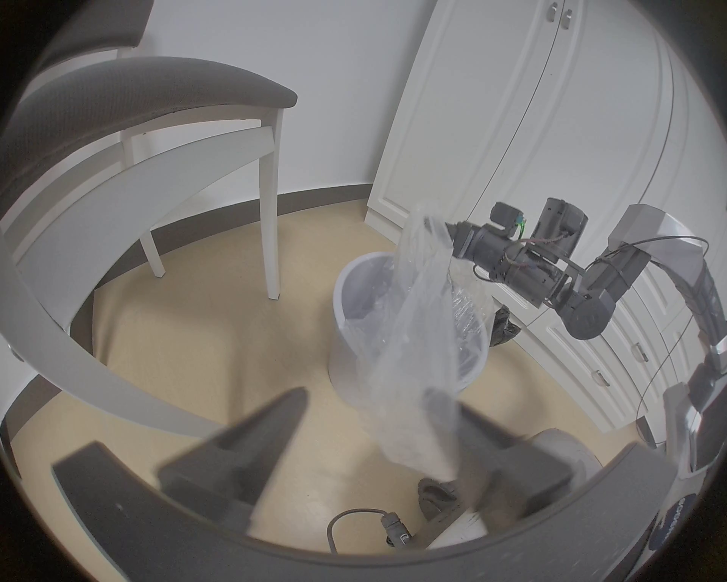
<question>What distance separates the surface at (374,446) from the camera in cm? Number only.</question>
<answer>31.8</answer>
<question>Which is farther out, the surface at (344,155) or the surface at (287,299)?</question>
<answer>surface at (344,155)</answer>
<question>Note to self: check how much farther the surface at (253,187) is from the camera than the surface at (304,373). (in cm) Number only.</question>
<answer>20.4</answer>
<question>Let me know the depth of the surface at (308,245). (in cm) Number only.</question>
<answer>66.9</answer>
